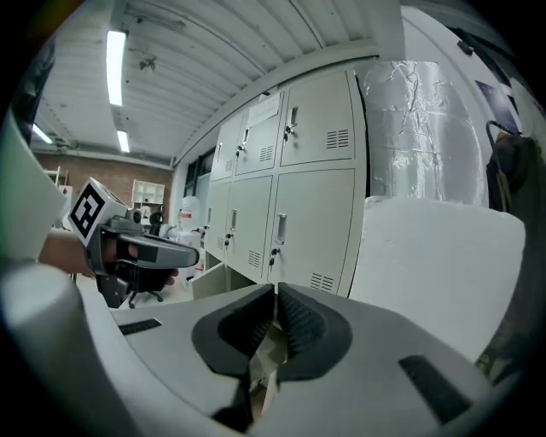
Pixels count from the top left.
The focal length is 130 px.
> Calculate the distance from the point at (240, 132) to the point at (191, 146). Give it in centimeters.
around 301.7 centimeters
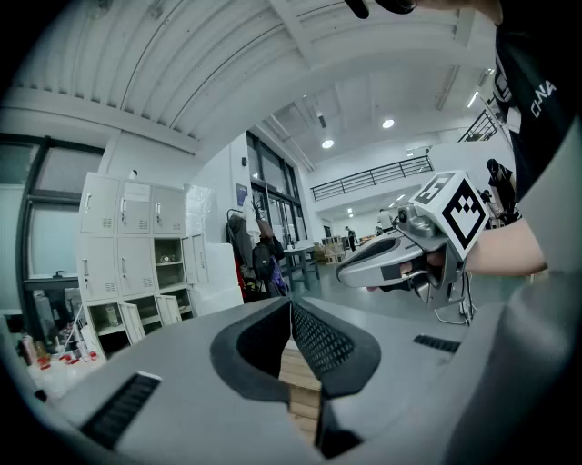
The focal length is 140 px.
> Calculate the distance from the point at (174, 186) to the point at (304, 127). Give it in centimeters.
around 535.8 centimeters
